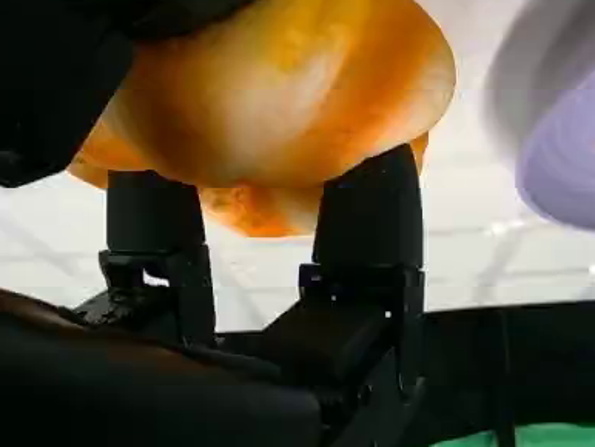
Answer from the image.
What is the distance between the camera and the surface at (x=239, y=25)? Roughly is fine. Don't use digits.
Nine centimetres

What is the distance between the camera and the surface at (x=486, y=316)? Roughly is fine. Don't use digits.
Eighty-three centimetres

What is the distance between the camera and the surface at (x=492, y=179)? Roughly is fine. Don't use digits.
Twenty-seven centimetres

What is the distance between the camera and the surface at (x=90, y=235)? Roughly is fine. Don't use digits.
Thirty-three centimetres

What is the distance between the camera and the surface at (x=588, y=215)? Roughly is fine. Don't use digits.
Twenty-five centimetres

What is the distance between the camera and the surface at (x=486, y=148)? Roughly is fine. Don't use digits.
Twenty-four centimetres

depth from camera for the surface at (x=584, y=227)
Roughly is fine. Don't use digits.
Twenty-five centimetres

The surface at (x=90, y=235) to the surface at (x=239, y=25), how far? Roughly is fine. Don't use digits.
Twenty-six centimetres

